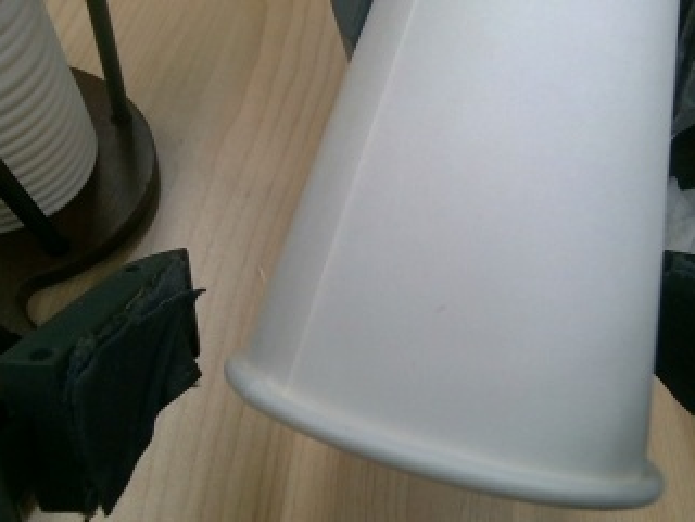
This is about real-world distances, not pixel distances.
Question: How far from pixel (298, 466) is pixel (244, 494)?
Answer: 20 millimeters

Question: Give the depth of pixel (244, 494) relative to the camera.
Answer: 162 millimeters

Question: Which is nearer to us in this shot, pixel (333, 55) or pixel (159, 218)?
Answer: pixel (159, 218)

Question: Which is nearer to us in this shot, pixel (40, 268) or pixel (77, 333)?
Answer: pixel (77, 333)

